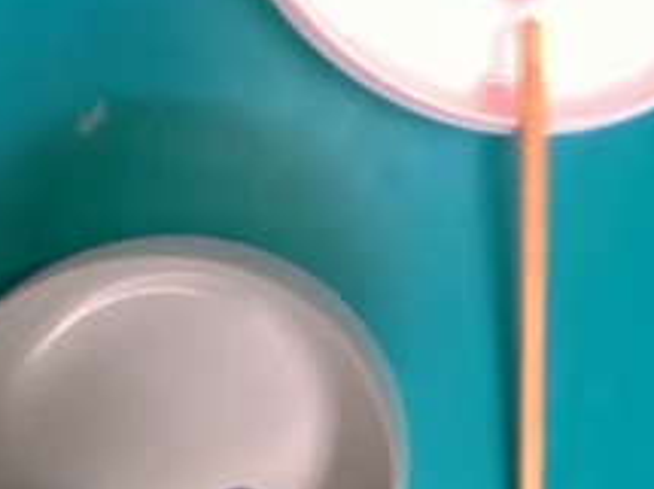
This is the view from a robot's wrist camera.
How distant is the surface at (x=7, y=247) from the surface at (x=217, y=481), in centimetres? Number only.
9.1
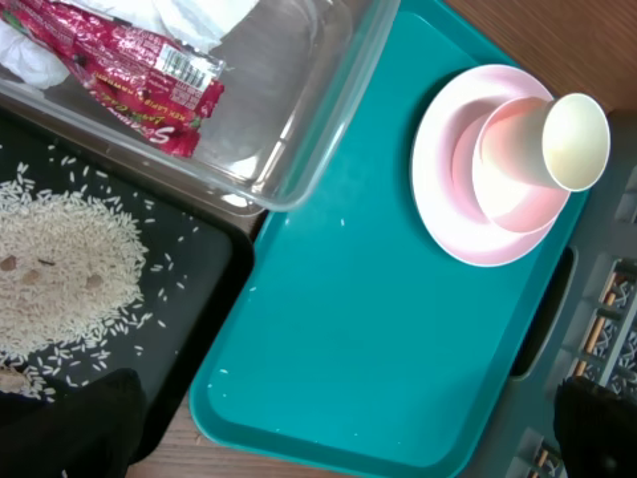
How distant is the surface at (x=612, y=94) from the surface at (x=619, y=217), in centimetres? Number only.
15.1
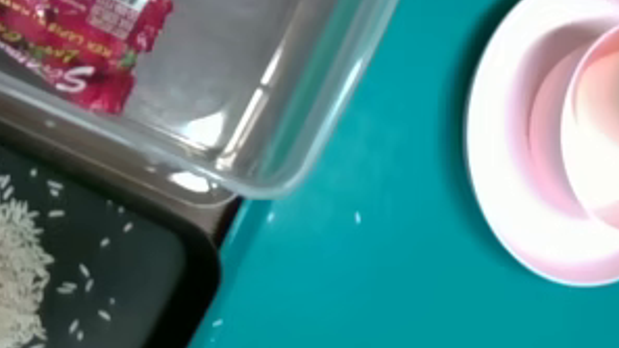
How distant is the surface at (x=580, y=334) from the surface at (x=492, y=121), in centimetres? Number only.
15.8
